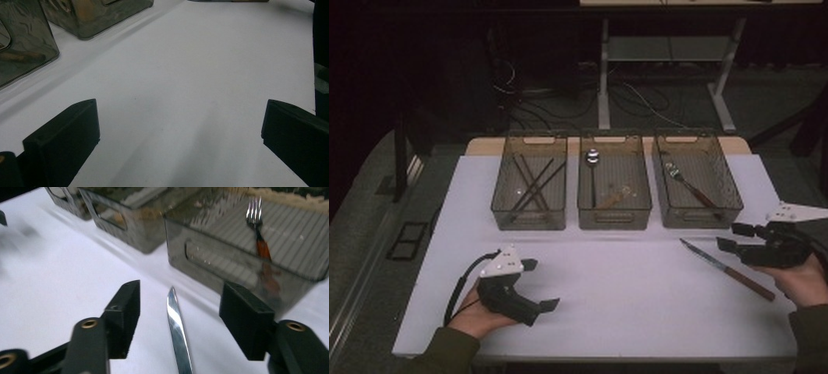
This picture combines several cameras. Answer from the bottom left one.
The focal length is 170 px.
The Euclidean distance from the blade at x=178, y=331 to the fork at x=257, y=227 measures 21.7 cm.
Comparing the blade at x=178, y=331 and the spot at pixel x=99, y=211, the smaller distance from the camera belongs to the blade at x=178, y=331.
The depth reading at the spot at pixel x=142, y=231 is 23.6 cm.
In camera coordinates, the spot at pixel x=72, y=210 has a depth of 36.5 cm.
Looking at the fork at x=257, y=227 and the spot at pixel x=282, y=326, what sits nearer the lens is the spot at pixel x=282, y=326.
